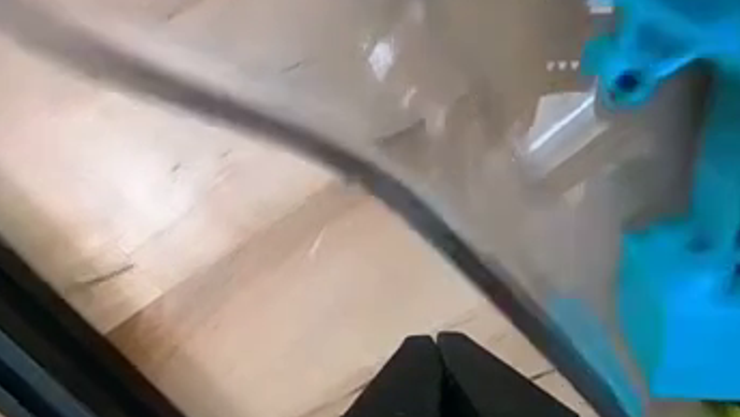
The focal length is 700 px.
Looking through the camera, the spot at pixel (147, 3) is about 0.13 m away.
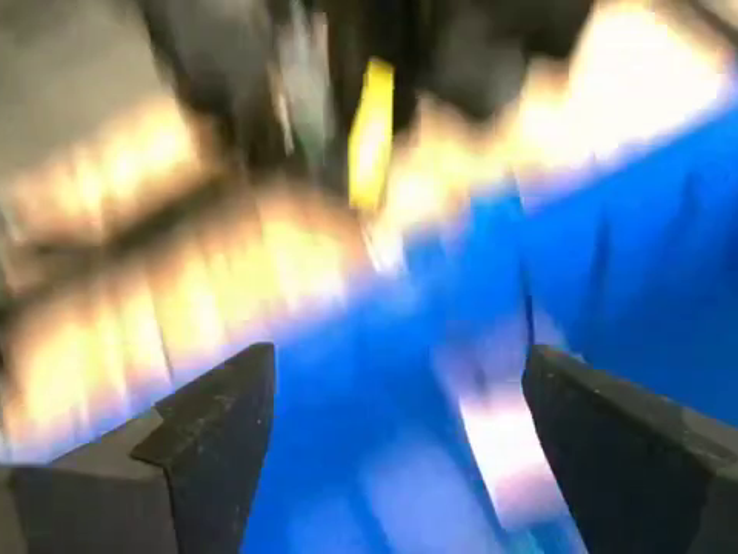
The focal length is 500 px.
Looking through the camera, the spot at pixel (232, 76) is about 0.35 m away.
